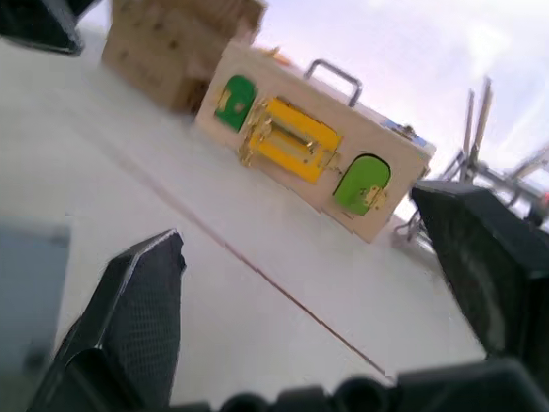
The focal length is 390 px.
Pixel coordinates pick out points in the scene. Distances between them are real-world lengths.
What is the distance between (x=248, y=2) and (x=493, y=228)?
52.2cm

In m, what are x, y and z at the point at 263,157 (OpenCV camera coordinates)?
(-0.014, -0.059, 0.476)

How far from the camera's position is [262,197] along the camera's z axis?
43.9cm

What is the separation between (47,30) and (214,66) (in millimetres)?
385

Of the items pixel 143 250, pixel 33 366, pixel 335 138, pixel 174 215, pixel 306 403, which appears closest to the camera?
pixel 306 403

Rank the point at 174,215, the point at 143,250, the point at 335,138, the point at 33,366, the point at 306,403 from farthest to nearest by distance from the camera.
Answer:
the point at 335,138
the point at 174,215
the point at 33,366
the point at 143,250
the point at 306,403

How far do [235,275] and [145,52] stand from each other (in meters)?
0.341

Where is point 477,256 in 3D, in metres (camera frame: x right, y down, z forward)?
(0.039, 0.010, 0.076)

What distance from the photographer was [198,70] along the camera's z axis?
1.620 ft

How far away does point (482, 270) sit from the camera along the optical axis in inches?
2.93

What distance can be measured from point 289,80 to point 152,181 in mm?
214

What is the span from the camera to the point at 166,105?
0.495 meters

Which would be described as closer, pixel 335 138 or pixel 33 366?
pixel 33 366

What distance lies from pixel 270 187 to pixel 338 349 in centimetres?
22.6

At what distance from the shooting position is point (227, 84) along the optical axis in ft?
1.563

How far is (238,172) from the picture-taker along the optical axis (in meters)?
0.457

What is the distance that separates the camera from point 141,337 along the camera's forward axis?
0.245 feet

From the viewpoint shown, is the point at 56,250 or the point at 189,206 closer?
the point at 56,250

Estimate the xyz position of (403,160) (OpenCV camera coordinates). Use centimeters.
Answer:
(14.0, -5.0, 43.1)

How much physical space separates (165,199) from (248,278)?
95 mm

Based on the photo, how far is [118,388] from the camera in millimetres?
66

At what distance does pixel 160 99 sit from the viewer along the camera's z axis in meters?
0.496
